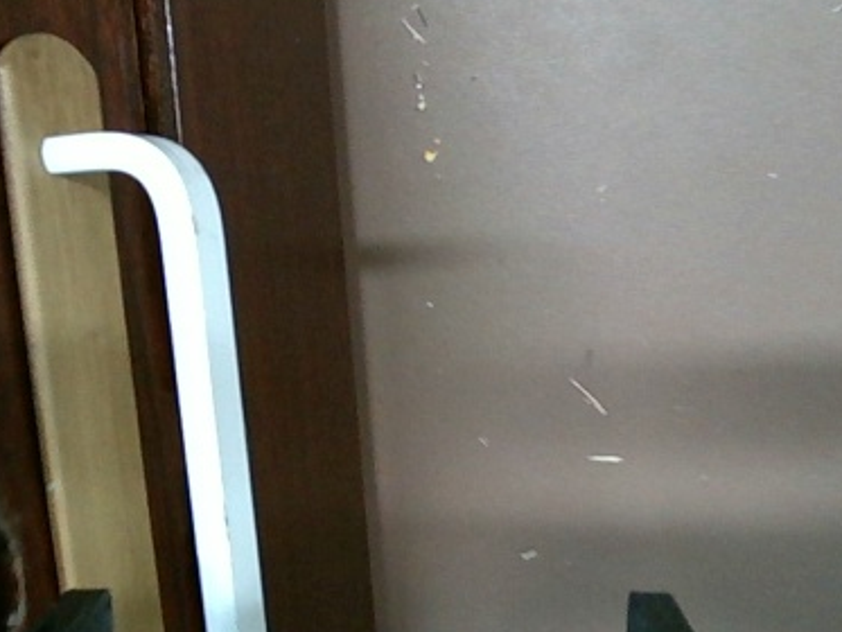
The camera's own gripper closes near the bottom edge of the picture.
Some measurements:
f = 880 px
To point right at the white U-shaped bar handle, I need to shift 3.9 cm to the left and 8.3 cm up.
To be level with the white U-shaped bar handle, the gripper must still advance 0.9 cm.
